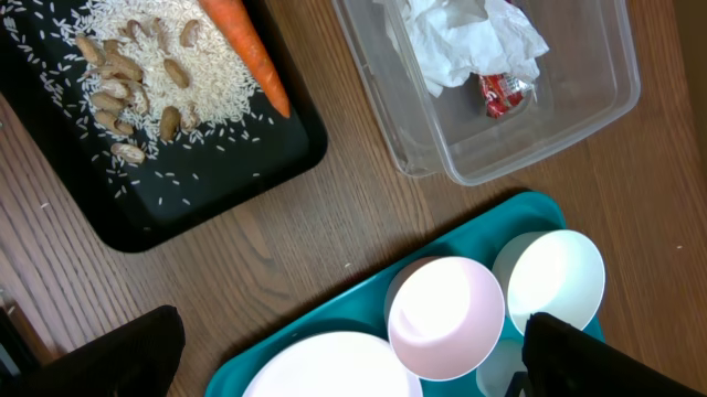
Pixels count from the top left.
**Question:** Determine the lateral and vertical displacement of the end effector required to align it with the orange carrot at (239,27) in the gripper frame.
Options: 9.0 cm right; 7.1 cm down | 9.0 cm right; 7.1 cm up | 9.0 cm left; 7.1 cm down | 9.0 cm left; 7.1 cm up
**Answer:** 9.0 cm left; 7.1 cm up

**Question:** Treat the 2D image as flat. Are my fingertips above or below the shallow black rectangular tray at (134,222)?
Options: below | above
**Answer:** below

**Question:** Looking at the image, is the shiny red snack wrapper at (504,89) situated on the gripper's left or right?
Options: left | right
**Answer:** right

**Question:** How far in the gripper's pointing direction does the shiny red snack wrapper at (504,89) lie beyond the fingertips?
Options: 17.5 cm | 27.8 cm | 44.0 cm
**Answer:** 27.8 cm

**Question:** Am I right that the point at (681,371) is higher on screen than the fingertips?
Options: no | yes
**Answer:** no

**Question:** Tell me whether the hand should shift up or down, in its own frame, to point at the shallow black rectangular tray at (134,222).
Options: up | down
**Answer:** down

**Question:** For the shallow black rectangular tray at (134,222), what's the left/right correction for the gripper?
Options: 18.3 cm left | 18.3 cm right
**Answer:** 18.3 cm left

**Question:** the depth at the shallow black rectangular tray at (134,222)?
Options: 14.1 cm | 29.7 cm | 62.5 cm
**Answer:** 29.7 cm

